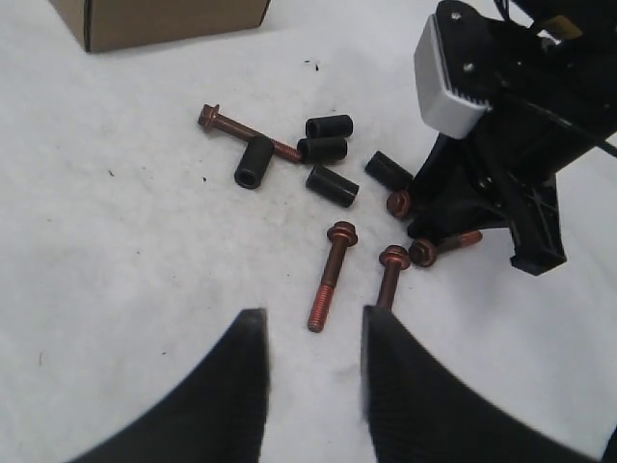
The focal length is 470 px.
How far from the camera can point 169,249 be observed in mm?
258

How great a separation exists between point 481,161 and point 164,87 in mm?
208

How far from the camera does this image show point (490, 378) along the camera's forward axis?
0.297 meters

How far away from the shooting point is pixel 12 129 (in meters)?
0.260

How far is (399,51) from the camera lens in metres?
0.473

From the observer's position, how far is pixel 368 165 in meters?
0.356

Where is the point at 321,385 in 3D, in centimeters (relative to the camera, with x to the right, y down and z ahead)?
(0.6, 9.2, 25.1)

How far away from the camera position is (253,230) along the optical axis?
11.31 inches

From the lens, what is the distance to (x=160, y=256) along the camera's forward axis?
0.833 ft

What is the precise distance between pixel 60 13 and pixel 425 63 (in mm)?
241

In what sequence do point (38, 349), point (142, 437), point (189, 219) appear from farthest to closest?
point (189, 219), point (38, 349), point (142, 437)

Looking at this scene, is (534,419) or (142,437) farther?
(534,419)

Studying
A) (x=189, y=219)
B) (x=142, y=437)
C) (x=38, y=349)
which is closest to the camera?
(x=142, y=437)

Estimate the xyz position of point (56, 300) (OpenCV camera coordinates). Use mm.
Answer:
(-116, 41, 221)

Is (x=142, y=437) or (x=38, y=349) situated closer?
(x=142, y=437)

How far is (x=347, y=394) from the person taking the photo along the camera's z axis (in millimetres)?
255

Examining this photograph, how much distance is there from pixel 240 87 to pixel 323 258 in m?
0.145

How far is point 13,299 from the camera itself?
0.215 metres

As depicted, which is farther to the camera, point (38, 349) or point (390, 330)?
point (38, 349)

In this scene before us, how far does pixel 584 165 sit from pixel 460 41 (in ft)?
1.074

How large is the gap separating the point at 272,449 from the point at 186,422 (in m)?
0.174

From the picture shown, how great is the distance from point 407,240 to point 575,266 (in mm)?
160

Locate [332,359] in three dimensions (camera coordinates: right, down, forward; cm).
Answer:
(1.3, 8.2, 26.2)
